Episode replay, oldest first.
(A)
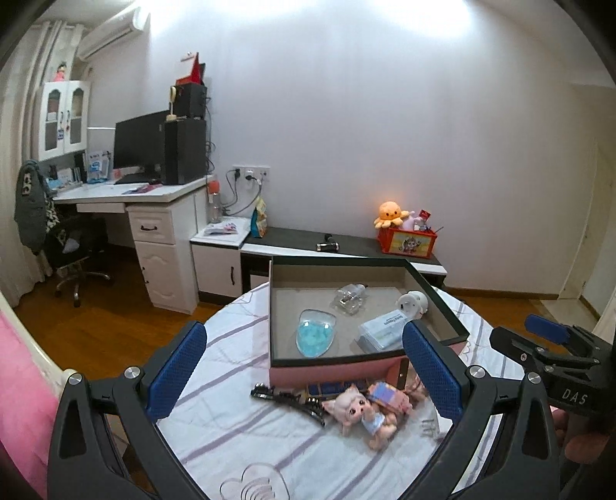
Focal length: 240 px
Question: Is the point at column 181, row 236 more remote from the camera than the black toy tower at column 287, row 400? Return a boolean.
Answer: true

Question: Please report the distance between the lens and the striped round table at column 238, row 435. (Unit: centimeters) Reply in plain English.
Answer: About 18.9 cm.

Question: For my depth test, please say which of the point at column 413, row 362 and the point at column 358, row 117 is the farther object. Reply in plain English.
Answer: The point at column 358, row 117 sits farther back.

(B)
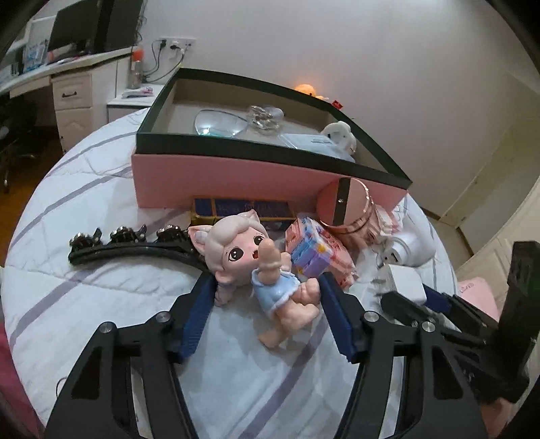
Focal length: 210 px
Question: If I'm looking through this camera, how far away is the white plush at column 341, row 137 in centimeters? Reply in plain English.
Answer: That's 24.8 cm.

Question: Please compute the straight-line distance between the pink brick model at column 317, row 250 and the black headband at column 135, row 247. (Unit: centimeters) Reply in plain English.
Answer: Around 10.9 cm.

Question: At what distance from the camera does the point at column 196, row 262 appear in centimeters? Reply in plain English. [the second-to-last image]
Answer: It's roughly 127.8 cm from the lens.

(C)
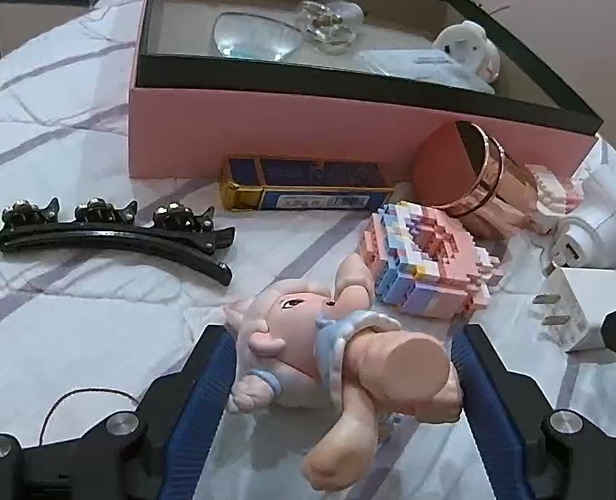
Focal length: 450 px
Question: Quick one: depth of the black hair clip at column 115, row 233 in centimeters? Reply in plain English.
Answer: It's 15.7 cm away.

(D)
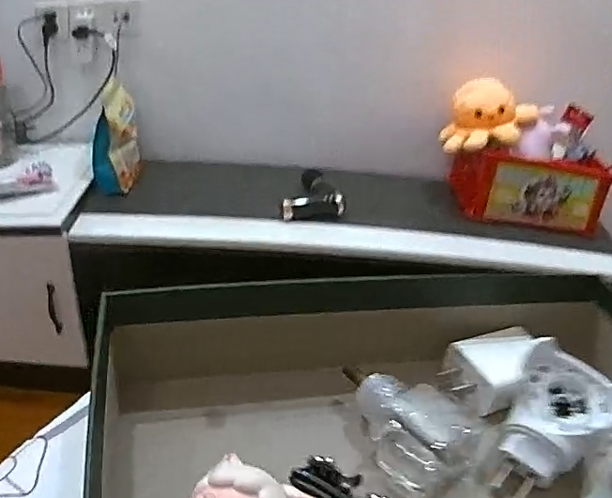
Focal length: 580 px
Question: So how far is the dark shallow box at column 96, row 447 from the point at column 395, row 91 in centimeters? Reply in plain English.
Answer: Best guess: 121.3 cm.

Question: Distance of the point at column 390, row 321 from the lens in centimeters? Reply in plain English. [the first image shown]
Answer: 32.8 cm from the camera.

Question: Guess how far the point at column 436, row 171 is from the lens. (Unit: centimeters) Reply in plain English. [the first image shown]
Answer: 129.8 cm from the camera.

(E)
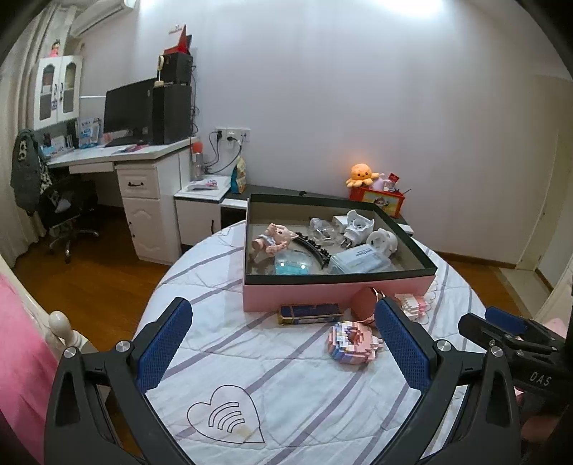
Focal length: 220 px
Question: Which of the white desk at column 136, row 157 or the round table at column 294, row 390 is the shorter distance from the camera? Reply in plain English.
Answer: Should be the round table.

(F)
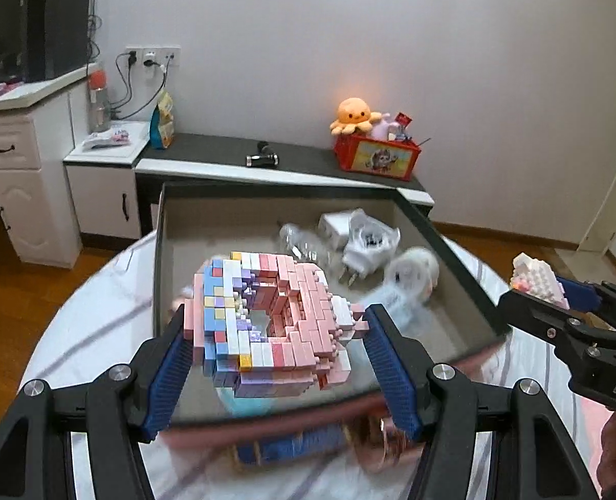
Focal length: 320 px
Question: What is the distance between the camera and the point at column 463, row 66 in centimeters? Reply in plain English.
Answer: It's about 120.3 cm away.

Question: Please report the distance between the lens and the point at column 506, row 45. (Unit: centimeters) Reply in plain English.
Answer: That's 111.9 cm.

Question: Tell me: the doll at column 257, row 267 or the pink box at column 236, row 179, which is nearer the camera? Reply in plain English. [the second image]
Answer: Closer: the doll

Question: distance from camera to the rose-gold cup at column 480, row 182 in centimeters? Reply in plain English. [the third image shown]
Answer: Somewhere near 19.0 cm.

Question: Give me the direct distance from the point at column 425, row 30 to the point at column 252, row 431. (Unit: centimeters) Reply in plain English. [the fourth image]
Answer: Somewhere around 115.7 cm.

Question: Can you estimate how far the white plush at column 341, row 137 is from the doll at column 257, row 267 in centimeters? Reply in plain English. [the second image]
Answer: roughly 22.6 cm

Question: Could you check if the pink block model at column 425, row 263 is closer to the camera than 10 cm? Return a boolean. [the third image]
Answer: false

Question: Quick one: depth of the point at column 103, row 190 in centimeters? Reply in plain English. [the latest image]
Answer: The depth is 97.9 cm.

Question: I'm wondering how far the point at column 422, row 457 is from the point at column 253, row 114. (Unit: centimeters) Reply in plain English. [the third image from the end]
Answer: It comes to 115.3 cm.

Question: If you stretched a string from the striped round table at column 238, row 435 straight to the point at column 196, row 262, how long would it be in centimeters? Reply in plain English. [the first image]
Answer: I get 122.5 cm.

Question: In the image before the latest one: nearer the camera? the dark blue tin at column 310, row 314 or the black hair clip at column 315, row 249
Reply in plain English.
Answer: Pretty sure it's the dark blue tin.

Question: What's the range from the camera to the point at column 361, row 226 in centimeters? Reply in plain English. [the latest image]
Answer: 32.2 cm from the camera.

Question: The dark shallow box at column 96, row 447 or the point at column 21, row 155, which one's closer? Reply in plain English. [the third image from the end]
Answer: The dark shallow box at column 96, row 447 is nearer the lens.

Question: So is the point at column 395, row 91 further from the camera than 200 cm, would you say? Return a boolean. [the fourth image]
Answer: false

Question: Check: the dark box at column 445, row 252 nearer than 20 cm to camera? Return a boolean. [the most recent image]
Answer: false

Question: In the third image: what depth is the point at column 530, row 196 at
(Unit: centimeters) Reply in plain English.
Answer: 21.5 cm.

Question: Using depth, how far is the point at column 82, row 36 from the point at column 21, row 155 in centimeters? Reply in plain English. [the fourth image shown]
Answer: It's about 30.6 cm.

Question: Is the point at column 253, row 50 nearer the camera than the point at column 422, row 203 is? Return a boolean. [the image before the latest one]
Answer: true

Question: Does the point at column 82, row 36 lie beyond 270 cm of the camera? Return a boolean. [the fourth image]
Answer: false

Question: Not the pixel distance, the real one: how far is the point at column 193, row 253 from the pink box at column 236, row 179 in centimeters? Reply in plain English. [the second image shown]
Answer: About 5.7 cm apart.

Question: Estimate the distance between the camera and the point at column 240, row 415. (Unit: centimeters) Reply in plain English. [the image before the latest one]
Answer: I'd say 14.5 cm.

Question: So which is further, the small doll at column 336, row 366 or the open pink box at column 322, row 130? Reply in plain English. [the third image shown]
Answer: The open pink box is further.

